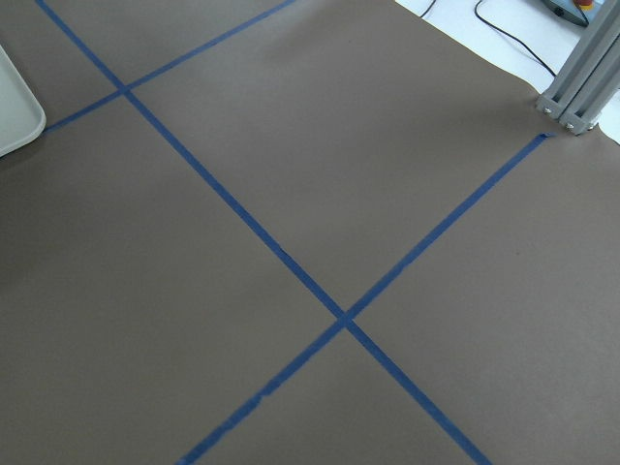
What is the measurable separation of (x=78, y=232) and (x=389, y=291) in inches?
12.86

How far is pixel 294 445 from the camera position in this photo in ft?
1.232

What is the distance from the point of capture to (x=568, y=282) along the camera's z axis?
454mm

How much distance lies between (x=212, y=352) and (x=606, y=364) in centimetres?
36.6

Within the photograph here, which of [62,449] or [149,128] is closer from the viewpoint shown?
[62,449]

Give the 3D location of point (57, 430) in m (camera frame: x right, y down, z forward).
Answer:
(-0.214, 0.168, 0.376)

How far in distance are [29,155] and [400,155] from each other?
430mm

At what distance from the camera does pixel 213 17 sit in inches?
25.17

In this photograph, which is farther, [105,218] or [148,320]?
[105,218]

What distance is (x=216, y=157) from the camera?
0.520 metres

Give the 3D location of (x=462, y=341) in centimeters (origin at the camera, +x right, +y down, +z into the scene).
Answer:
(14.3, 10.4, 42.2)

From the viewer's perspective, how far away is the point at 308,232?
47.5 centimetres

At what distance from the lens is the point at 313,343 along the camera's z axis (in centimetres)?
41.7

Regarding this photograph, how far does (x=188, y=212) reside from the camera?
1.584 ft

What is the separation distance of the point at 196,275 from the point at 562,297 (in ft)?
1.200

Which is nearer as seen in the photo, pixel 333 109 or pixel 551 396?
pixel 551 396

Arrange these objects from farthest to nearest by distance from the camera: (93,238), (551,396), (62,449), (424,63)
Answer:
(424,63) → (93,238) → (551,396) → (62,449)

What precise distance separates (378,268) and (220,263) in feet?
0.527

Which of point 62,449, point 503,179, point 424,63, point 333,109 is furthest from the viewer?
point 424,63

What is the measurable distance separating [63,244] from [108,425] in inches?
7.52

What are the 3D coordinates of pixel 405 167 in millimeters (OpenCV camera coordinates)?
(109, -74, 519)

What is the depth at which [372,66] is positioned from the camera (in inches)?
23.55

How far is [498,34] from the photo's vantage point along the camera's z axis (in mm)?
801
